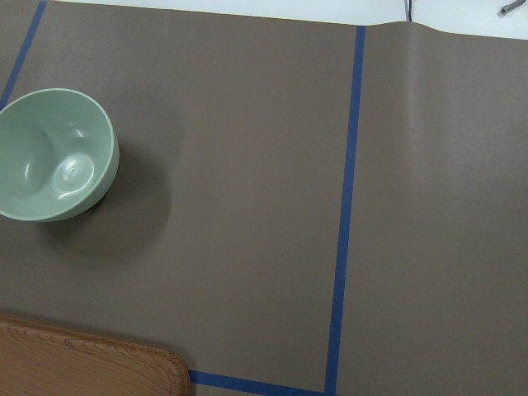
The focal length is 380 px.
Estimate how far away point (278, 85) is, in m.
0.428
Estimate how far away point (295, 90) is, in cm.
42.5
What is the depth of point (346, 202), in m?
0.381
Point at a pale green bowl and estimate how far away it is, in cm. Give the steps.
Pixel: (53, 153)
Endpoints: (59, 88), (59, 220)
Apparent span = 220 − 88 = 132 px
Physical span ≈ 13.1 cm
Depth = focal length × physical span / apparent span = 380 × 13.1 / 132 = 37.7 cm
